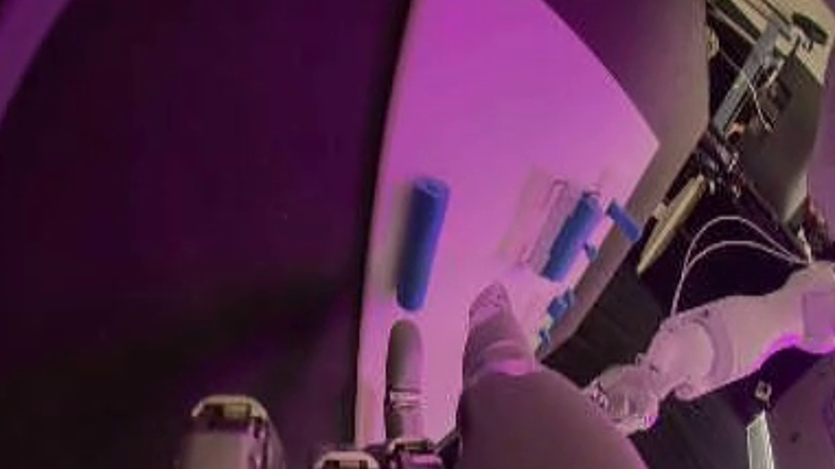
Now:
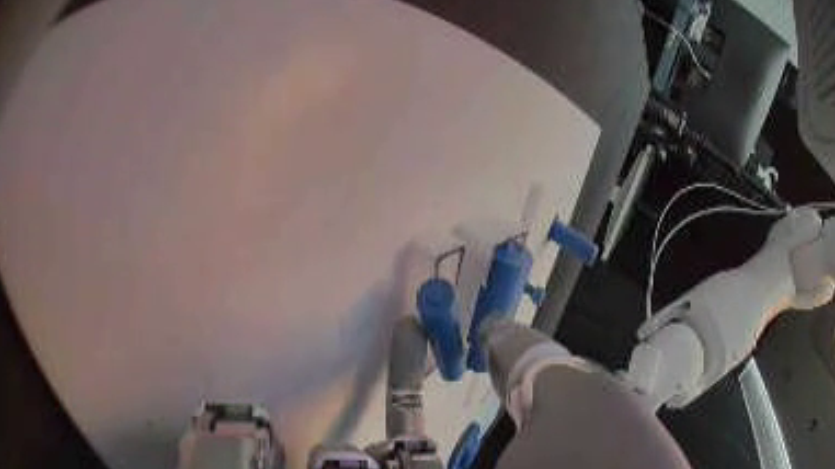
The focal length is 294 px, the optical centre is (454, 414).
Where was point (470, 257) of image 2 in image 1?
[567, 190]
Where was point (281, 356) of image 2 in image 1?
[467, 189]
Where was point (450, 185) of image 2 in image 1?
[564, 141]
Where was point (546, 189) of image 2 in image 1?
[611, 173]
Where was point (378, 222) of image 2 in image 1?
[530, 143]
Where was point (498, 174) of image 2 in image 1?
[588, 148]
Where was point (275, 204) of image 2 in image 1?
[500, 103]
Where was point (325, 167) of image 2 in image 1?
[523, 98]
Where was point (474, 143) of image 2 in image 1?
[582, 122]
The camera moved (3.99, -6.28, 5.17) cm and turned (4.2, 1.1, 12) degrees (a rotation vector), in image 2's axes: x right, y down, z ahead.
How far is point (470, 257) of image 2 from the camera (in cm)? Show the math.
Match in image 1: (567, 190)
Lens distortion: too large to triangulate
Depth by eye ≈ 12.4 cm
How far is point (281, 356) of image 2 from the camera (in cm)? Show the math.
Match in image 1: (467, 189)
Lens distortion: too large to triangulate
Depth by eye ≈ 8.1 cm
